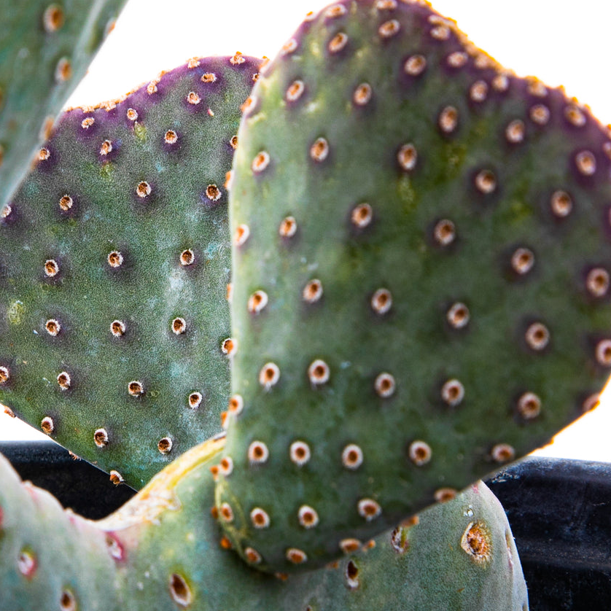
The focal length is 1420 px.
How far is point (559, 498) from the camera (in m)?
0.323
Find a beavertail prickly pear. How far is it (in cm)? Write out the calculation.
Location: (116, 275)
Edge pixels: (74, 450), (175, 68)
Apparent size = sqrt((175 - 74)^2 + (450 - 68)^2) = 395 px
Real size: about 8.0 cm
Distance from the camera = focal length * real size / apparent size = 1420 * 8.0 / 395 = 28.8 cm
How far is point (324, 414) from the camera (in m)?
0.220
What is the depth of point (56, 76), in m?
0.198
